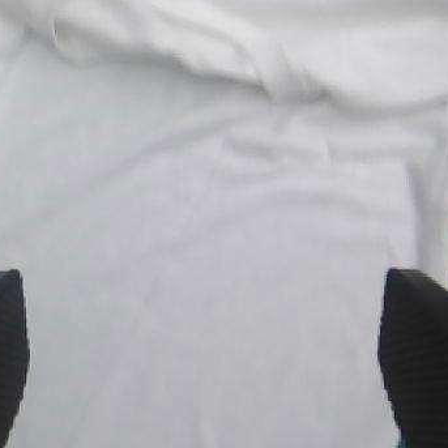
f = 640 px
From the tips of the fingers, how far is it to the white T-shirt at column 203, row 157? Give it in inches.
12.0
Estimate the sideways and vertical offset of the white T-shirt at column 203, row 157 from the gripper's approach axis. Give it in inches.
right by 0.2, down by 3.3
